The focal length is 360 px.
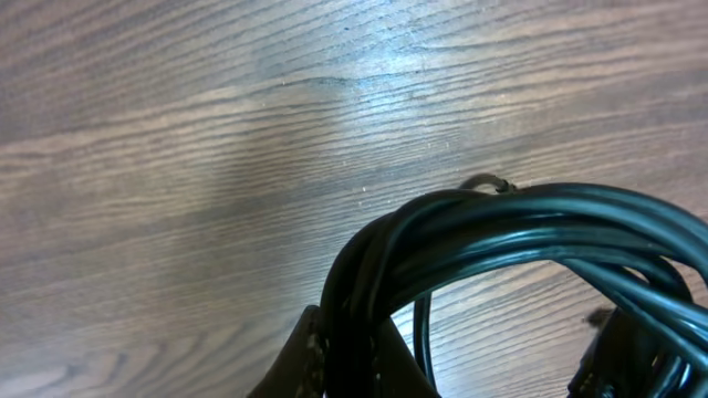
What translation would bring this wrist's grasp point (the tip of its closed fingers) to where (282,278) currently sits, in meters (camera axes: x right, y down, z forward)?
(-0.052, 0.024, 0.167)

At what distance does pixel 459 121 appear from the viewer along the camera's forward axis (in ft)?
0.802

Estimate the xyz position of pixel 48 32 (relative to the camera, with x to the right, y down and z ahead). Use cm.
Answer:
(-18.3, -10.0, 21.3)

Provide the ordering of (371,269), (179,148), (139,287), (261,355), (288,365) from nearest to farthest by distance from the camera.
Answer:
(288,365)
(371,269)
(179,148)
(139,287)
(261,355)

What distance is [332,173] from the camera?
0.808ft

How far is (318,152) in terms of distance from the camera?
242 mm

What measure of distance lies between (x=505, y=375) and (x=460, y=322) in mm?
68

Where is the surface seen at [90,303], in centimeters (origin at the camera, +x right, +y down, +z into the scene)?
(-19.1, 7.5, 25.6)

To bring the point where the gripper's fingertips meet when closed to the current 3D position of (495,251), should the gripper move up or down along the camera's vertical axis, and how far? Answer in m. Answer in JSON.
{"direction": "up", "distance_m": 0.020}

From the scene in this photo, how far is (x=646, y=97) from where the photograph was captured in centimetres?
25.1

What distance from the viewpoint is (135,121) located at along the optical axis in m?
0.228

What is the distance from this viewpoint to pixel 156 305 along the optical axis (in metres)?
0.260

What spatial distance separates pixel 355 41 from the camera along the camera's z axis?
0.227 metres

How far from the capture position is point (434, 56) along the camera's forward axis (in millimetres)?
233

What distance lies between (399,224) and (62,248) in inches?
10.26

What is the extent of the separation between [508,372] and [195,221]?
0.276 metres

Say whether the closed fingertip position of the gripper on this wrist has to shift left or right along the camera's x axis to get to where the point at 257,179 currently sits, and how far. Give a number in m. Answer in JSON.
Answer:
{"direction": "left", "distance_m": 0.065}

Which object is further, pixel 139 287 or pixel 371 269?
pixel 139 287

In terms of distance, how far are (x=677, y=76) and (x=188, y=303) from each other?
38.3 centimetres

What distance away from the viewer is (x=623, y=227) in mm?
98

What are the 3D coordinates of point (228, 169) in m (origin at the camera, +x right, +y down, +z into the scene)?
(-0.085, -0.020, 0.240)

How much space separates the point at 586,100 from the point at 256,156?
231 millimetres

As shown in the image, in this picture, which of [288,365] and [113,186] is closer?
[288,365]

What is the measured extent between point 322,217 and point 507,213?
0.171 metres

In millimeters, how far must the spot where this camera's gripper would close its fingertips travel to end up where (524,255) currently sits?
49

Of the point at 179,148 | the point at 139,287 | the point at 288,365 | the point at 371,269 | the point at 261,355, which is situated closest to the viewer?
the point at 288,365

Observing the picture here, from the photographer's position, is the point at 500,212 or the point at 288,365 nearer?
the point at 288,365
